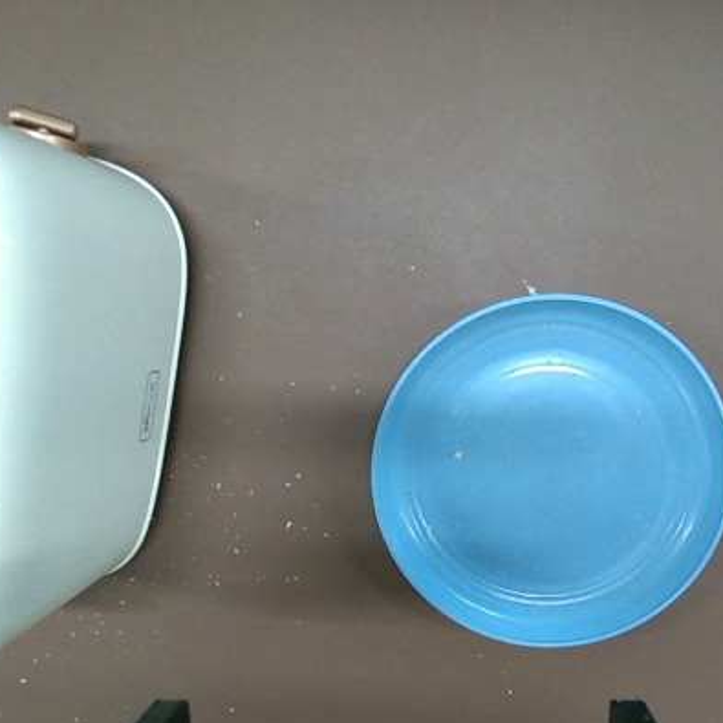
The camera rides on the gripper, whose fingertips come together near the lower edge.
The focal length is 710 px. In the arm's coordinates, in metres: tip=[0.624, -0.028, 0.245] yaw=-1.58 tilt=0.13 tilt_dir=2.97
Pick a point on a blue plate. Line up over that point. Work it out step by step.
Blue plate: at (553, 456)
Where the gripper would land: (438, 465)
Gap right in the image ≈ 0.066 m
Gap up in the image ≈ 0.004 m
Image right, in the arm's axes = (cos(yaw), sin(yaw)) = (cos(-1.58), sin(-1.58)) = (-0.009, -1.000)
Image up, in the arm's axes = (-sin(yaw), cos(yaw)) = (1.000, -0.009)
Move = gap right × image right + gap up × image up = 0.066 × (-0.009, -1.000) + 0.004 × (1.000, -0.009) = (0.003, -0.066) m
New position = tip + move = (0.624, -0.028) + (0.003, -0.066) = (0.627, -0.094) m
Length of the move = √(0.003² + (-0.066)²) = 0.066 m
Lined up already (within 0.02 m)? 0.066 ≥ 0.02, so no
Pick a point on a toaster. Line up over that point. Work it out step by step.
Toaster: at (21, 260)
Where the gripper would land: (438, 465)
Gap right in the image ≈ -0.138 m
Gap up in the image ≈ 0.110 m
Image right, in the arm's axes = (cos(yaw), sin(yaw)) = (cos(-1.58), sin(-1.58)) = (-0.009, -1.000)
Image up, in the arm's axes = (-sin(yaw), cos(yaw)) = (1.000, -0.009)
Move = gap right × image right + gap up × image up = -0.138 × (-0.009, -1.000) + 0.110 × (1.000, -0.009) = (0.111, 0.137) m
New position = tip + move = (0.624, -0.028) + (0.111, 0.137) = (0.735, 0.109) m
Length of the move = √(0.111² + 0.137²) = 0.176 m
Lined up already (within 0.02 m)? 0.176 ≥ 0.02, so no
